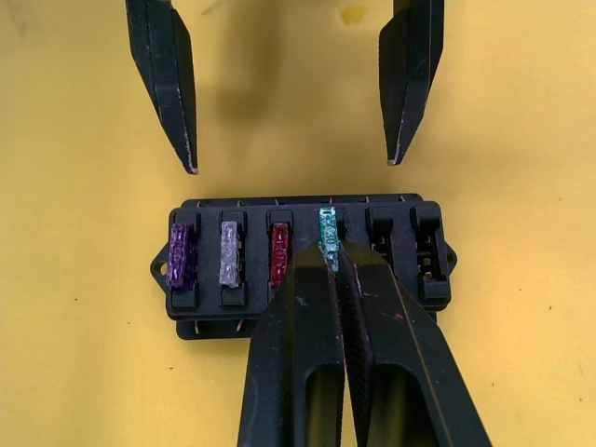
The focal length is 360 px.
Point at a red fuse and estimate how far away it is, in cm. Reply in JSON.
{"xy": [280, 233], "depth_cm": 11.3}
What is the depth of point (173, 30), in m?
0.111
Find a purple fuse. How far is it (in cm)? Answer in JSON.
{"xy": [182, 244], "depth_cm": 11.0}
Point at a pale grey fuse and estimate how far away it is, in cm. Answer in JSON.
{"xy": [230, 256], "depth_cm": 10.9}
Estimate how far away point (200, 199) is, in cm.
13.6
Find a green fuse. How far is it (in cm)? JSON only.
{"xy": [330, 241], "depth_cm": 10.5}
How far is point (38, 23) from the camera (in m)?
0.161
